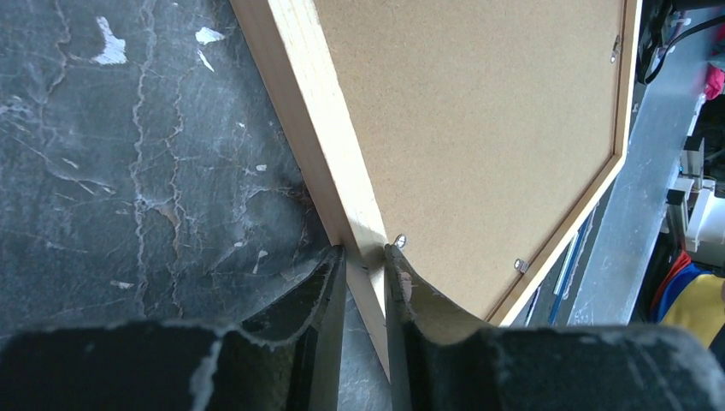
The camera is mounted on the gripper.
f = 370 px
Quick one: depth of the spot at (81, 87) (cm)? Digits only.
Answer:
8.9
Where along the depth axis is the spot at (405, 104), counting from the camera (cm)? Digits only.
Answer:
16.0
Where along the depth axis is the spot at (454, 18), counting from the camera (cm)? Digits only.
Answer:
16.9
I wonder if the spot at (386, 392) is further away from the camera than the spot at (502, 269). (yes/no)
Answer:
no
